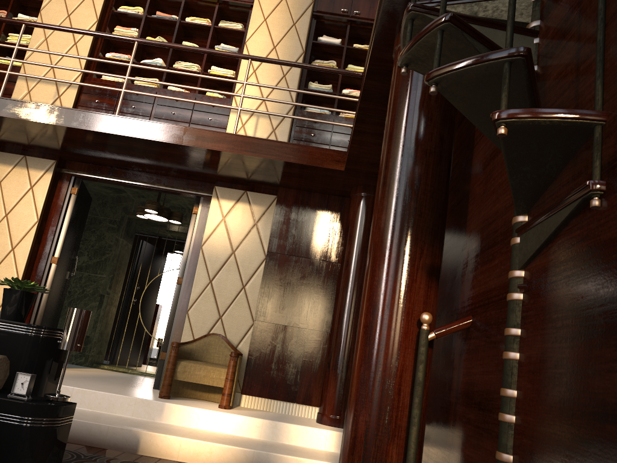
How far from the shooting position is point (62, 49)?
5.26m

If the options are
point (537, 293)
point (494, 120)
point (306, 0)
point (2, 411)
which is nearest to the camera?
point (494, 120)

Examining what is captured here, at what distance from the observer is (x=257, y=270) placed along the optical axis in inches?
187

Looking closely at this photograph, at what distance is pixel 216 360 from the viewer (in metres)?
4.42

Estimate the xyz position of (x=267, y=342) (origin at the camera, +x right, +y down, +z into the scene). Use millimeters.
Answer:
(-349, 934, 4516)

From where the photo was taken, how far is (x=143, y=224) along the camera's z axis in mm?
6817

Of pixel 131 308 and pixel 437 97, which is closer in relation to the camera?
pixel 437 97

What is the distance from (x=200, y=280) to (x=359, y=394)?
296 cm

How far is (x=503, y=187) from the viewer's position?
72.1 inches

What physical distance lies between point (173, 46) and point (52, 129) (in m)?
1.21

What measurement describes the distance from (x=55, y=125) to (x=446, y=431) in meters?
3.75

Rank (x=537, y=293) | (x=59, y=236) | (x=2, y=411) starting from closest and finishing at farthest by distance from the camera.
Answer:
(x=537, y=293) < (x=2, y=411) < (x=59, y=236)

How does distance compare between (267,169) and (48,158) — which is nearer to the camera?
(267,169)

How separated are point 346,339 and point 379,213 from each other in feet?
7.08

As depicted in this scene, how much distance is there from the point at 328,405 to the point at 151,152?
2.52 m

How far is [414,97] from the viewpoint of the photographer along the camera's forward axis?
7.42 feet

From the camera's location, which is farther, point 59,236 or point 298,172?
point 59,236

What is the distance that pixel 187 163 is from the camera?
464 centimetres

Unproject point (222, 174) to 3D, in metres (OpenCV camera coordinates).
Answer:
(-0.77, -0.51, 4.78)

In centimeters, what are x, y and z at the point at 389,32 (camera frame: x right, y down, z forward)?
(37, -91, 245)

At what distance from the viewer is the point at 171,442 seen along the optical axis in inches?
129

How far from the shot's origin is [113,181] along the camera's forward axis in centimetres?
507

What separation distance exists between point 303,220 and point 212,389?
163cm
